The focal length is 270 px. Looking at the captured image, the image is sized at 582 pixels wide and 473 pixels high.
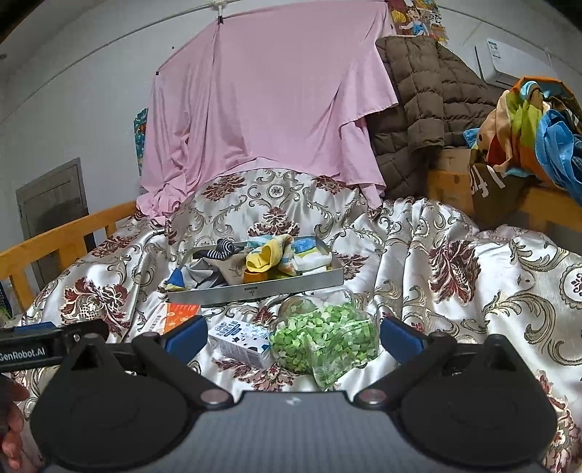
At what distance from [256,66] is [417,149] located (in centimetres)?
89.4

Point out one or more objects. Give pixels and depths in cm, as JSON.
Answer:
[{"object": "jumbled socks", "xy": [266, 257], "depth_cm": 53.0}, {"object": "metal tray", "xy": [262, 287], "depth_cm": 50.4}]

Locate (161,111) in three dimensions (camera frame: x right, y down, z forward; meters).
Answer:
(-0.681, -0.731, 1.128)

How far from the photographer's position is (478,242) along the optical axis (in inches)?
15.64

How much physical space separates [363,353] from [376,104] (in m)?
0.85

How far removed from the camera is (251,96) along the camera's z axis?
1111 millimetres

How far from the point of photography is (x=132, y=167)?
50.25 inches

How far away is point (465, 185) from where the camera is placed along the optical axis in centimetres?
58.9

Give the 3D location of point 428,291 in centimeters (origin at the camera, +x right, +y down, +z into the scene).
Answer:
(22.0, 6.3, 40.4)

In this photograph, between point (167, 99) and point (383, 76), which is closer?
point (383, 76)

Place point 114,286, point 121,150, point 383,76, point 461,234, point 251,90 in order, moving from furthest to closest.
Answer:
point 121,150 > point 251,90 > point 383,76 > point 461,234 > point 114,286

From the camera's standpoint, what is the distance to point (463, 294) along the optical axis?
0.38 meters

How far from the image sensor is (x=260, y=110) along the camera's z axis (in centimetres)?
112.8

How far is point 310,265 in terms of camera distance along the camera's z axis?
57.7cm

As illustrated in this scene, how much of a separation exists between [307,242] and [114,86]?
151.2cm

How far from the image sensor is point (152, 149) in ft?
3.85

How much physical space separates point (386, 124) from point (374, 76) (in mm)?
191

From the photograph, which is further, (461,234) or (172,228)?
(172,228)
